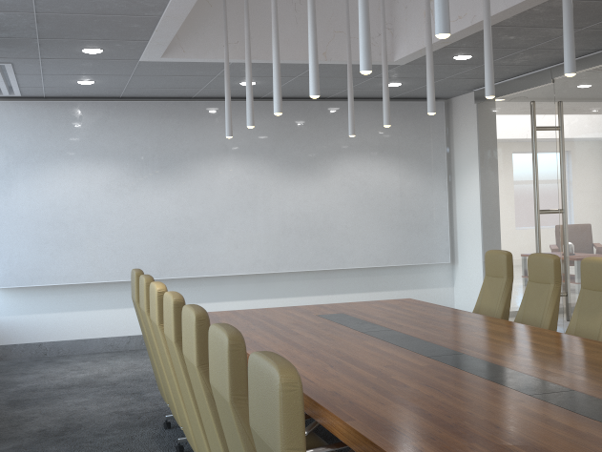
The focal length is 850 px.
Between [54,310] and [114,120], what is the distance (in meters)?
2.71

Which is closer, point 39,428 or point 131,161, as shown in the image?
point 39,428

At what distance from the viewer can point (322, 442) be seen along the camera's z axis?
5174 mm

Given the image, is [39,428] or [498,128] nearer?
[39,428]

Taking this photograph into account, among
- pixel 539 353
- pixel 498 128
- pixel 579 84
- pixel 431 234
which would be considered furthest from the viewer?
pixel 431 234

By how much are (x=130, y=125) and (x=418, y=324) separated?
6.11m

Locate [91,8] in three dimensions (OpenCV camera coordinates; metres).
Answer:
(-1.64, -1.71, 6.57)

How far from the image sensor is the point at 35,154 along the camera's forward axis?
1125 cm

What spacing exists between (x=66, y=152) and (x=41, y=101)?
0.74 metres

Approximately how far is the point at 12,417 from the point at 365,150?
649cm

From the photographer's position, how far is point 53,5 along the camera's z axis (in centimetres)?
644

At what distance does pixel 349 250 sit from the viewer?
12482 mm

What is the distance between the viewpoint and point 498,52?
9.19m

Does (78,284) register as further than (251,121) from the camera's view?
Yes

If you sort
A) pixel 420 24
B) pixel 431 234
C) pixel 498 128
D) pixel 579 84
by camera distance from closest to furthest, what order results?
1. pixel 420 24
2. pixel 579 84
3. pixel 498 128
4. pixel 431 234

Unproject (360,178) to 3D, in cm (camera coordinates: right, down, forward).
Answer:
(88, -70, 1251)

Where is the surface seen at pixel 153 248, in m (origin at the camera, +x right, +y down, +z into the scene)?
(-2.04, 0.31, 11.69)

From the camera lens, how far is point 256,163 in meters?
12.1

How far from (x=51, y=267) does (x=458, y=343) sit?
6995 millimetres

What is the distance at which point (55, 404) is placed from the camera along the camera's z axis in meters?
8.54

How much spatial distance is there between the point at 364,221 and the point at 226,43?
4.67 metres

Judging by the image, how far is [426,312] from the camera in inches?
303

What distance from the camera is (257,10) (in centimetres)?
900
